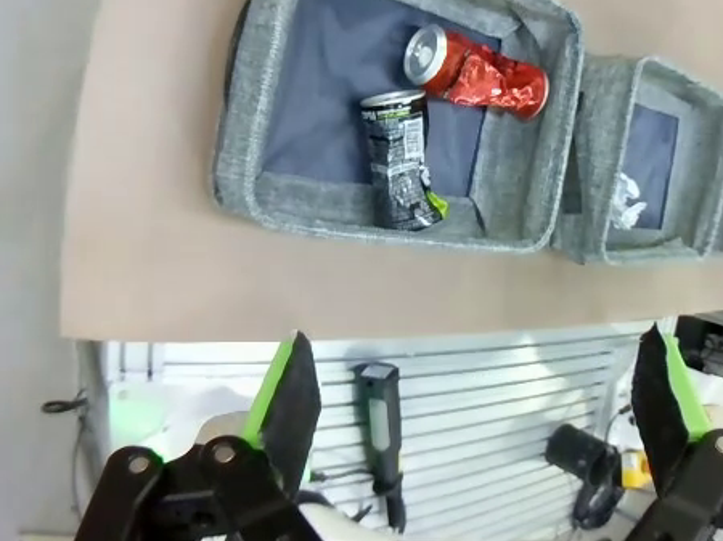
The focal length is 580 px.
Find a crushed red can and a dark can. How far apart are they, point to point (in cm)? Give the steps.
Crushed red can: pixel (460, 71), depth ≈ 45.9 cm
Dark can: pixel (396, 122), depth ≈ 44.5 cm
Difference in the image plane ≈ 6.6 cm
Depth difference = 45.9 - 44.5 = 1.4 cm
Total distance = √(difference in the image plane² + depth difference²) = √(6.6² + 1.4²) = 6.7 cm
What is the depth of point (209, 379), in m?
0.553
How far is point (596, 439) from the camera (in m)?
0.932
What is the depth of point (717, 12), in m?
0.816
